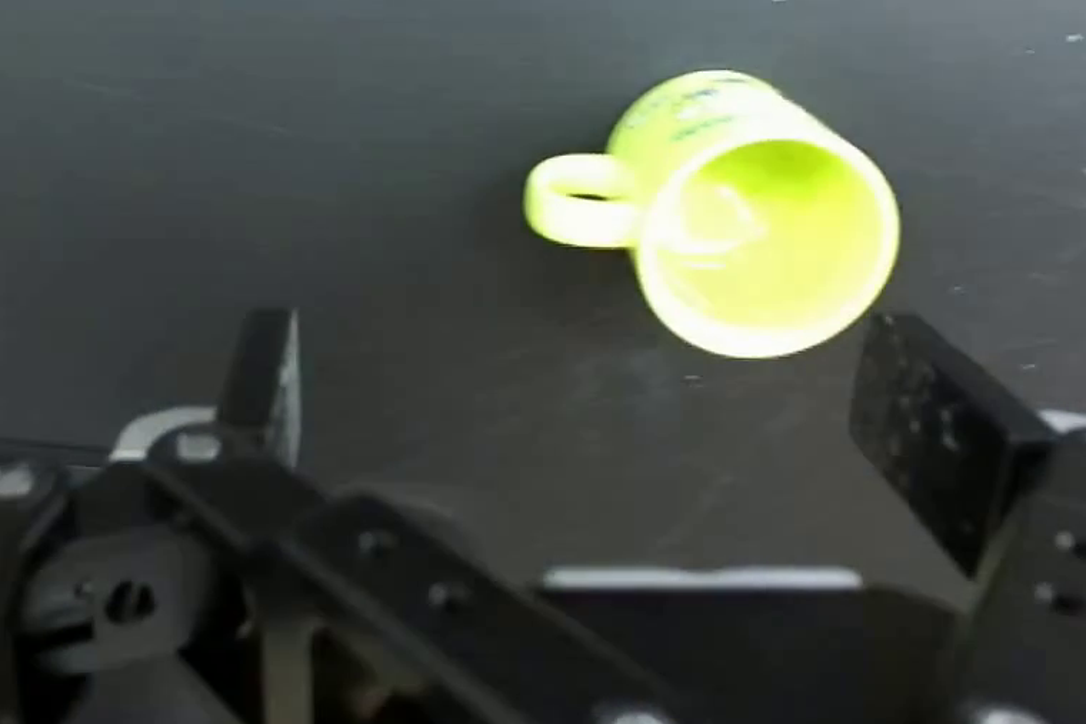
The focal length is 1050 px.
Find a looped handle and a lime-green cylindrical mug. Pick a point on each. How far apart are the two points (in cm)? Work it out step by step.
Looped handle: at (583, 214), depth ≈ 39.4 cm
Lime-green cylindrical mug: at (748, 207), depth ≈ 44.4 cm
Offset across the image ≈ 7.9 cm
Depth offset = 44.4 − 39.4 = 5.0 cm
Straight-line distance = √(offset across the image² + depth offset²) = √(7.9² + 5.0²) = 9.3 cm
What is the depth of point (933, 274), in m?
0.462
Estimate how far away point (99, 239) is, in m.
0.474
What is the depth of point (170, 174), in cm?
46.1
